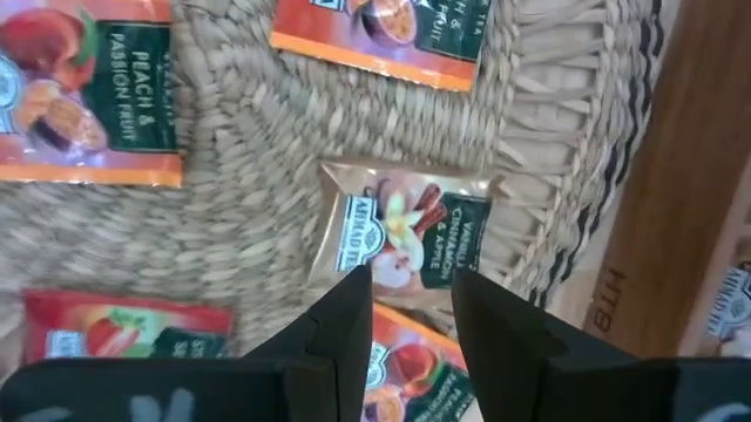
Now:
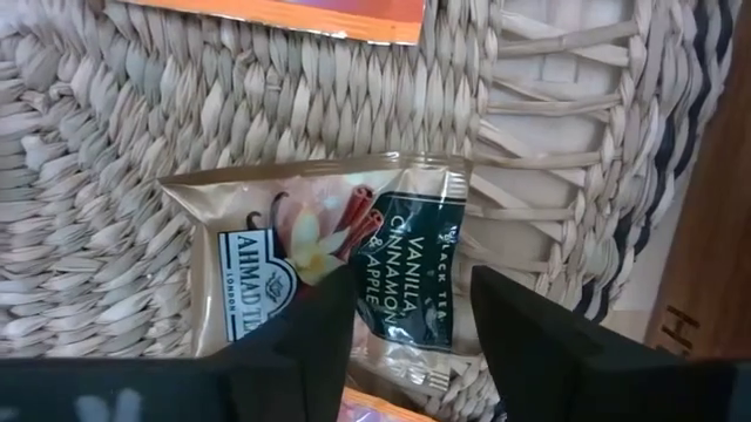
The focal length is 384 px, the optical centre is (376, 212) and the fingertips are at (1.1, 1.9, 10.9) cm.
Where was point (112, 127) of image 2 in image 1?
[272, 127]
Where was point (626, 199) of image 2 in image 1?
[585, 198]
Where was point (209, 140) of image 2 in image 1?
[330, 140]
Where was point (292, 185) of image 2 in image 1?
[392, 175]
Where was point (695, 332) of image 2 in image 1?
[624, 282]
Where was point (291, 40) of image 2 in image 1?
[390, 83]
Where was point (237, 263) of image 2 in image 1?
[353, 216]
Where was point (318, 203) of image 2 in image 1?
[406, 189]
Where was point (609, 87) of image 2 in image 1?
[578, 126]
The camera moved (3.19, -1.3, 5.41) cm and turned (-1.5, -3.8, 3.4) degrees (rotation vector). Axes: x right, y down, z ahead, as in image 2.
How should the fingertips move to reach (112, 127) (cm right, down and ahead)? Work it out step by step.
Match in image 1: (272, 127)
Lens distortion: small
Corrected for the turn = (272, 127) rotated by (1.5, 3.8, -3.4) degrees = (293, 123)
Parallax in x = 293 - 112 = 181 px
Pixels from centre = 293 - 376 = -83 px
Depth = (focal length × move right - pixels from centre × move ahead) / parallax = (384 × 3.19 - (-83) × 5.41) / 181 = (1224.96 - (-449.03)) / 181 = 1673.99 / 181 = 9.2 cm
Right of the camera = (x - centre x) × depth / focal length = (112 - 376) × 9.2 / 384 = -6.3 cm
Down from the camera = (y - centre y) × depth / focal length = (127 - 212) × 9.2 / 384 = -2.0 cm
Offset = (right, down, depth) - fingertips = (-6.3, -2.0, 9.2) - (1.1, 1.9, 10.9) = (-7.4, -3.9, -1.7) cm
Between the fingers? no
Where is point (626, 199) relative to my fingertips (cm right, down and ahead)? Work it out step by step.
Match in image 1: (585, 198)
Lens distortion: small
Corrected for the turn = (585, 198) rotated by (1.5, 3.8, -3.4) degrees = (618, 173)
Parallax in y = 173 - 199 = -26 px
Pixels from centre = 173 - 212 = -39 px
Depth = (focal length × move down - pixels from centre × move ahead) / parallax = (384 × (-1.3) - (-39) × 5.41) / (-26) = (-499.2 - (-210.99)) / (-26) = -288.21 / (-26) = 11.1 cm
Right of the camera = (x - centre x) × depth / focal length = (626 - 376) × 11.1 / 384 = 7.2 cm
Down from the camera = (y - centre y) × depth / focal length = (199 - 212) × 11.1 / 384 = -0.4 cm
Offset = (right, down, depth) - fingertips = (7.2, -0.4, 11.1) - (1.1, 1.9, 10.9) = (6.1, -2.3, 0.2) cm
Between the fingers? no
